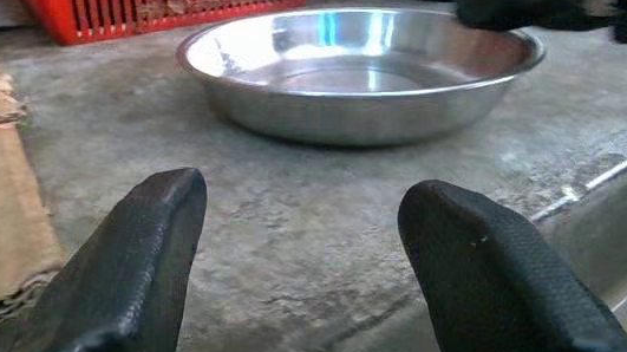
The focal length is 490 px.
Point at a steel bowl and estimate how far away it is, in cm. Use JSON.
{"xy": [330, 77], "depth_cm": 27.2}
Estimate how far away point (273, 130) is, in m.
0.20
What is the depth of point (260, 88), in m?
0.18
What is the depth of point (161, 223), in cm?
7.5
